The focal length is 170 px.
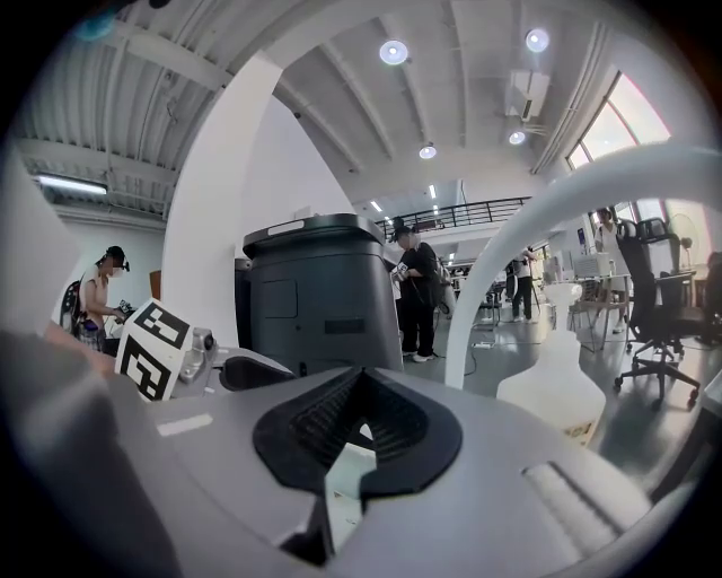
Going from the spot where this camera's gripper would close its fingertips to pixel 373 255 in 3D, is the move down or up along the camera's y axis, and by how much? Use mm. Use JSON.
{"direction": "up", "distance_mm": 143}

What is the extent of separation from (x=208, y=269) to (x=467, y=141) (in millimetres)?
6676

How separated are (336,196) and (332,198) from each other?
0.189 meters

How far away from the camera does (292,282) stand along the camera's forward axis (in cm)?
51.6

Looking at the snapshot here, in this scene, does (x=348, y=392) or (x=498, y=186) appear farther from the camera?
(x=498, y=186)

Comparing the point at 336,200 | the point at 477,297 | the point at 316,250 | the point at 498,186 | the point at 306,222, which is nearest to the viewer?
the point at 477,297

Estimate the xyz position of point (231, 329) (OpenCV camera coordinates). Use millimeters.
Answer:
(-464, 157, 498)

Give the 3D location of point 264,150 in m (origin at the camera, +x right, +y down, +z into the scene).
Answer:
(-1.138, -1.526, 1.479)

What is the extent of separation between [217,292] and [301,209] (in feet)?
5.892

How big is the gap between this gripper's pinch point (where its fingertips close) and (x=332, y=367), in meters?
0.428

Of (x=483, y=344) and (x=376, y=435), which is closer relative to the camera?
(x=376, y=435)

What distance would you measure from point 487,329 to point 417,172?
5092 mm

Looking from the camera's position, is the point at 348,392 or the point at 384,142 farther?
the point at 384,142

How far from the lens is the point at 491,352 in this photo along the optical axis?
177.6 centimetres

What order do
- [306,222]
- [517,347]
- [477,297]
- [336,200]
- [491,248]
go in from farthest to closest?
[336,200] > [517,347] > [306,222] > [477,297] > [491,248]

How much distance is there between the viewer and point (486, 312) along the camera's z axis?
137.07 inches

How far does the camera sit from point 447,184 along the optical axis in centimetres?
491.2

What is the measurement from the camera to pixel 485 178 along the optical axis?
4199 mm

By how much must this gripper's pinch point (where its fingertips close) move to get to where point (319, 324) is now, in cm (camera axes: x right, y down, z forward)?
(-12.6, 6.8, 38.5)

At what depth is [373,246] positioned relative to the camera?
1.747 feet

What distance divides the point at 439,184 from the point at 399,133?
82.16 inches

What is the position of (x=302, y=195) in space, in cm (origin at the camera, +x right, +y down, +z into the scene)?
(-82.6, -119.3, 207.0)

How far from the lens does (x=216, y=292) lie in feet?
1.507

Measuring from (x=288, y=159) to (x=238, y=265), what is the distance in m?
1.873

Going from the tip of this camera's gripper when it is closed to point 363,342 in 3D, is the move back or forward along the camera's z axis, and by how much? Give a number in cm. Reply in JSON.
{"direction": "forward", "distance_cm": 37.0}

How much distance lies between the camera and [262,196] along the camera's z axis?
1.496 metres

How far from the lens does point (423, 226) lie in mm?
5539
